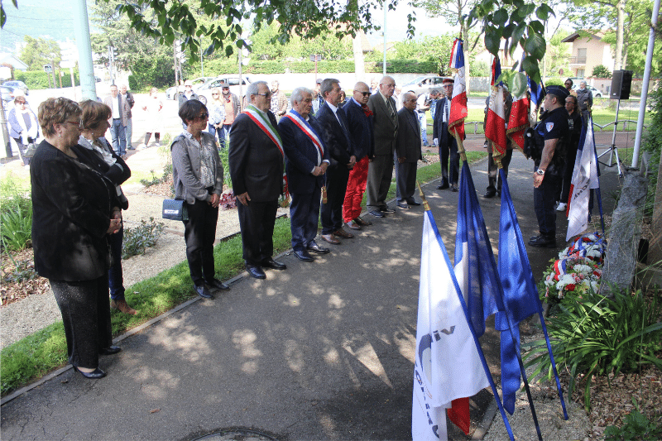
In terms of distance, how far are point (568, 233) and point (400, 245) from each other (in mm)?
2215

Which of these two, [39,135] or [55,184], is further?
[39,135]

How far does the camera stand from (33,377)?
394 centimetres

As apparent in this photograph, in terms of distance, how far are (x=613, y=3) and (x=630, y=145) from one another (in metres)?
15.0

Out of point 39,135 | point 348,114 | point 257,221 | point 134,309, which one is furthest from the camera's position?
point 39,135

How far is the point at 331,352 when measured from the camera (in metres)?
4.35

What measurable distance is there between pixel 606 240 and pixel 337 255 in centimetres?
330

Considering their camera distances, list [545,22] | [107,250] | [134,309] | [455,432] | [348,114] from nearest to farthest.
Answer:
[545,22]
[455,432]
[107,250]
[134,309]
[348,114]

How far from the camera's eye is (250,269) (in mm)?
6078

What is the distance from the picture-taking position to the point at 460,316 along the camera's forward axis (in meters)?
2.75

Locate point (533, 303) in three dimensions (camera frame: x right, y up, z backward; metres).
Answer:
(1.43, -0.58, -3.49)

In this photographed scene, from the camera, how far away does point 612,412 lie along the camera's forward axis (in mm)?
3178

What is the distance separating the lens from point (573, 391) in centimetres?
346

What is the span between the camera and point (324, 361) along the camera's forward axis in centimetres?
421

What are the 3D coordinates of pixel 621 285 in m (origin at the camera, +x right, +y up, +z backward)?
(2.25, -0.51, -3.83)

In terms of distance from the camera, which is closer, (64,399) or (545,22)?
(545,22)

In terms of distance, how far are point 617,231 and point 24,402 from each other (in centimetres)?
479

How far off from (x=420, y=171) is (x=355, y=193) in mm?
4944

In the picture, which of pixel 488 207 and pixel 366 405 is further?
pixel 488 207

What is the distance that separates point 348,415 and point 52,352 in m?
2.61

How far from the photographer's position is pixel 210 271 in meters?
5.58

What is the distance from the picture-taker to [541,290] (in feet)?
16.5

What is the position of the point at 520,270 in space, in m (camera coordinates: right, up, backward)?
(1.34, -0.36, -3.48)
